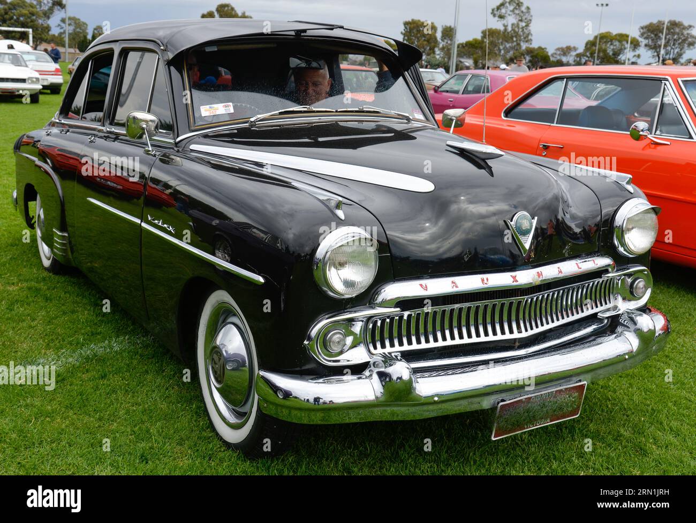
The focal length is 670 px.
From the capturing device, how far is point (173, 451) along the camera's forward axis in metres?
2.87

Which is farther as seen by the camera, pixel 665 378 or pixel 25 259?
pixel 25 259

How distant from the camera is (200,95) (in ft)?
10.9

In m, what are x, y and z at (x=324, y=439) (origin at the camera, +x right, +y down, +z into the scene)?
(-0.10, 0.79, 2.96)

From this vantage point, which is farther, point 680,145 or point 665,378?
point 680,145

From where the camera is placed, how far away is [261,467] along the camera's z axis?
271 cm

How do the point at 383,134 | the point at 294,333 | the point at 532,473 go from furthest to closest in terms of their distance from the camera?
1. the point at 383,134
2. the point at 532,473
3. the point at 294,333

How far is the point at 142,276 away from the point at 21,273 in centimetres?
242

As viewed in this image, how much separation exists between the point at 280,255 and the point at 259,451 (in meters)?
0.86

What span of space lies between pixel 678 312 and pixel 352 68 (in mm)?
2789

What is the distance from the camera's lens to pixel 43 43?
71.1 m

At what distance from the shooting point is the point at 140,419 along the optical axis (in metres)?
3.11

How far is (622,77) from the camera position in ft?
17.9

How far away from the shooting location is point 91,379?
3490 mm

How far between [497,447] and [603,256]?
0.96 m

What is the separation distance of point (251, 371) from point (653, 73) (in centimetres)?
429

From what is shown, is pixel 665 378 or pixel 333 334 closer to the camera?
pixel 333 334

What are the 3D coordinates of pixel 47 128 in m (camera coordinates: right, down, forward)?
(-2.17, -0.96, 4.84)

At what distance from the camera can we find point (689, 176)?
15.4 ft

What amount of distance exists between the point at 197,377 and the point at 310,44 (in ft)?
6.14

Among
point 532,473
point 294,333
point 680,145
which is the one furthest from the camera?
point 680,145

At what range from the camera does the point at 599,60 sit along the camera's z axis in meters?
55.5

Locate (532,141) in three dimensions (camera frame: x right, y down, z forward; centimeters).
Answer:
(159, -103, 575)
